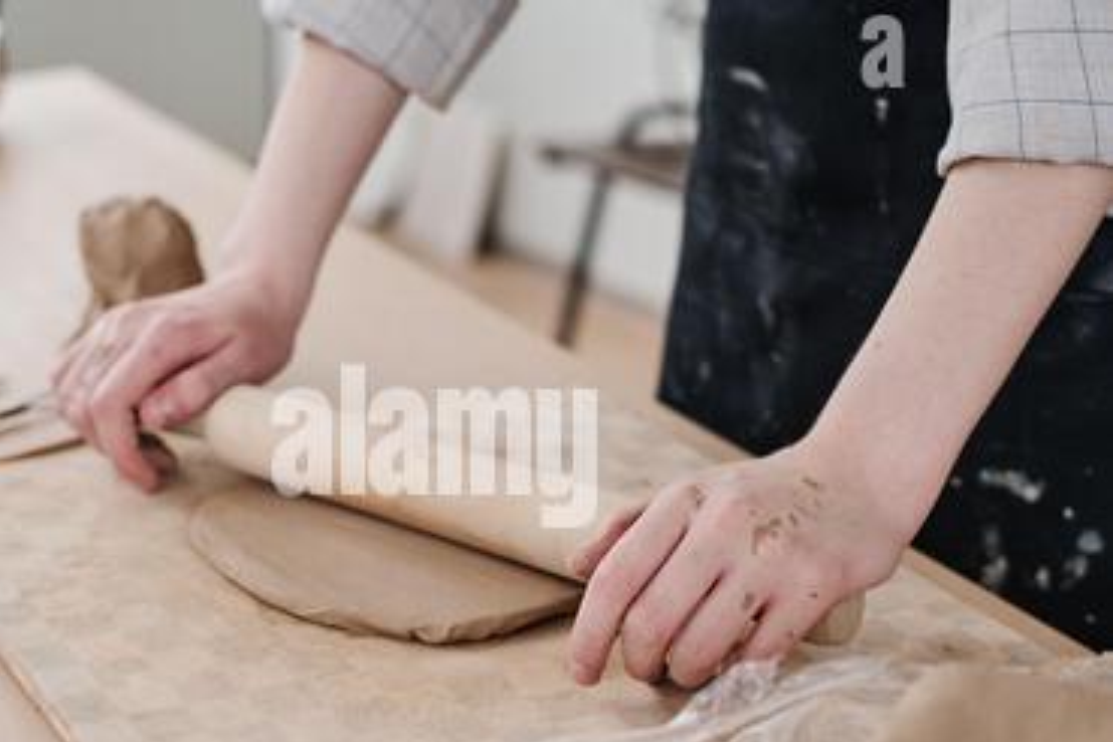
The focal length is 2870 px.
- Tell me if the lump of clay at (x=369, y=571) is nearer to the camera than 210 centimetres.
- yes
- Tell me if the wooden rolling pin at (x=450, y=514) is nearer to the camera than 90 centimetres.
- no
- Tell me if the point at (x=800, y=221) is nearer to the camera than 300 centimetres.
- yes
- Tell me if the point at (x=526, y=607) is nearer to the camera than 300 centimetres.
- yes
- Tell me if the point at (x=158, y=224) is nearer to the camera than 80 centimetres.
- no
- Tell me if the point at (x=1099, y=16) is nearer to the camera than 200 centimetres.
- yes
